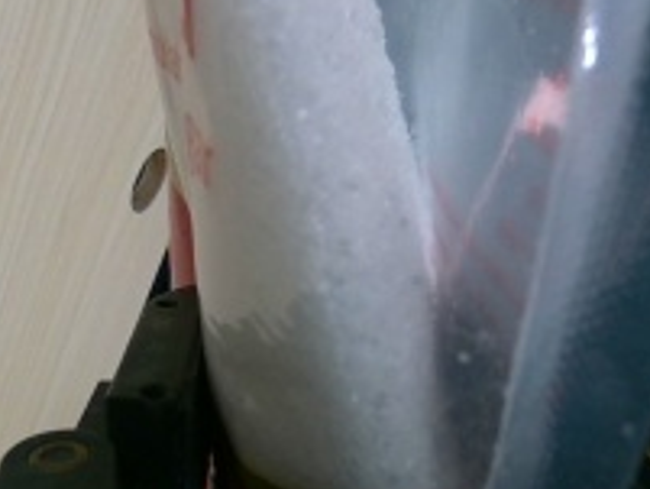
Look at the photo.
- Give me the range from the camera to the point at <72, 157>.
- 15.1 in
- Give me the range from the camera to the point at <118, 66>.
- 15.4 in
- Give me the range from the camera to the point at <121, 280>.
- 20.5 in
- Give me the range from the camera to the point at <17, 280>.
- 15.0 in
- Give me the range from the camera to the point at <37, 189>.
- 14.3 in
- Give me the range from the camera to the point at <69, 37>.
- 13.3 in
